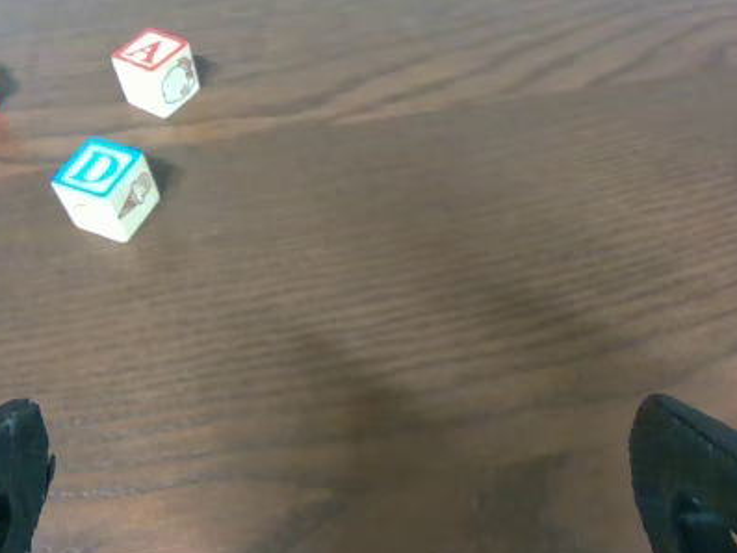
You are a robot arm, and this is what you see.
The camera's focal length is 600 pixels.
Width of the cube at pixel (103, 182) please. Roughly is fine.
4 cm or so.
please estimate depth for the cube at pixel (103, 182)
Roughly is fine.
The cube at pixel (103, 182) sits about 25 cm away.
